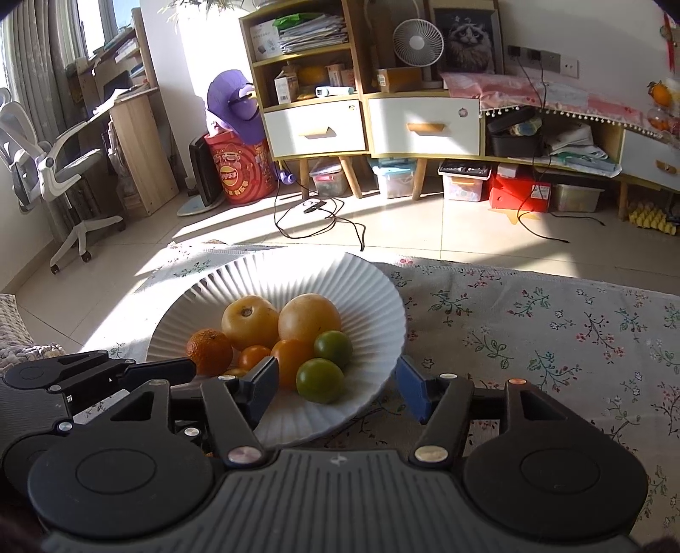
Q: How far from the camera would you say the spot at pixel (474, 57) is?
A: ~838 millimeters
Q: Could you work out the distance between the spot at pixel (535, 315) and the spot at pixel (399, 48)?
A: ~1009 millimeters
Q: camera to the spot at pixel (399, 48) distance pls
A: ~819 millimeters
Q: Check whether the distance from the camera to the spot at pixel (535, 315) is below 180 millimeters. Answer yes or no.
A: no
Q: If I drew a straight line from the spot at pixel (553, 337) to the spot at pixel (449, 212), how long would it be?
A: ~869 millimeters
